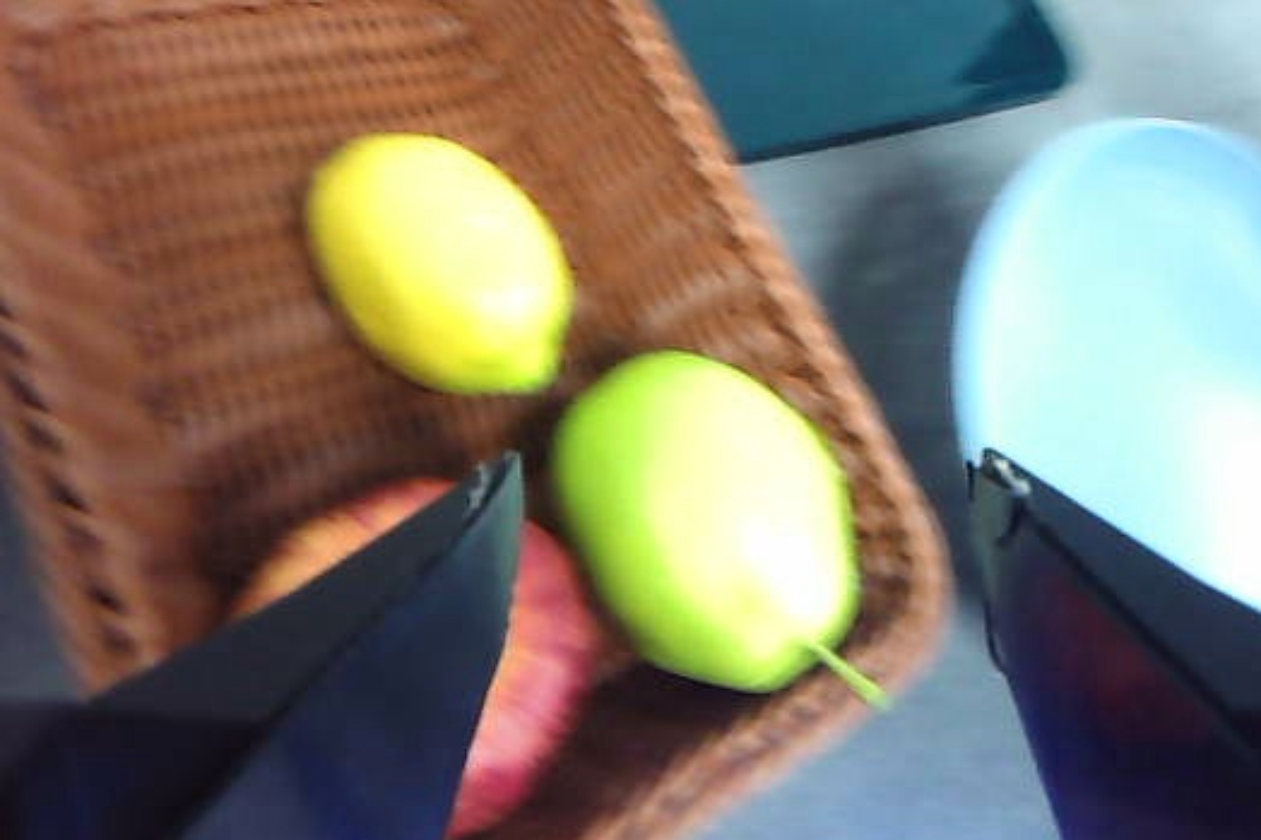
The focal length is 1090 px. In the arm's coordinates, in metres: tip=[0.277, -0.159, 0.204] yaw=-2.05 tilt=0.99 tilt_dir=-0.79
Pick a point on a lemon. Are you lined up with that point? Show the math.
Lemon: pixel (439, 261)
Spot straight below the gripper: (437, 733)
Gap right in the image ≈ -0.027 m
Gap up in the image ≈ 0.101 m
Image right, in the arm's axes = (cos(yaw), sin(yaw)) = (cos(-2.05), sin(-2.05)) = (-0.461, -0.887)
Image up, in the arm's axes = (-sin(yaw), cos(yaw)) = (0.887, -0.461)
Move = gap right × image right + gap up × image up = -0.027 × (-0.461, -0.887) + 0.101 × (0.887, -0.461) = (0.102, -0.023) m
New position = tip + move = (0.277, -0.159) + (0.102, -0.023) = (0.379, -0.182) m
Length of the move = √(0.102² + (-0.023)²) = 0.105 m
Lined up (within 0.02 m)? 0.105 ≥ 0.02, so no
